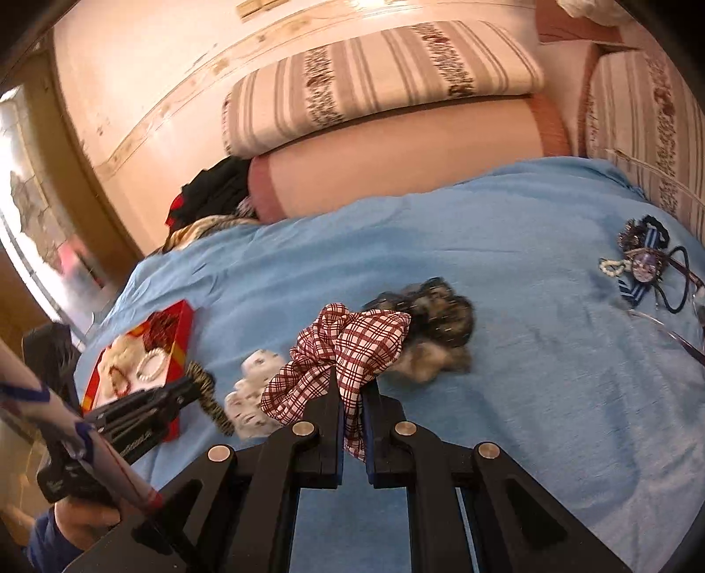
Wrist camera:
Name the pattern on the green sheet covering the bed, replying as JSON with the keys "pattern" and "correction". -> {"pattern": "plain", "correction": "The sheet covering the bed is blue, not green."}
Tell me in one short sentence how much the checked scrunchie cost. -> I can't tell its price from the photo.
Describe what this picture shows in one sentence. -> A black gripper holds a checked scrunchie over a bed with a blue sheet, where other scrunchies, a box of hair accessories and striped cushions can also be seen.
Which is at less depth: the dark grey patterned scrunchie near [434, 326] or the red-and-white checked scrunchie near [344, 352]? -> The red-and-white checked scrunchie
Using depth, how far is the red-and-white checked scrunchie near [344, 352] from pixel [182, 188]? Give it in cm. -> Roughly 104.3 cm
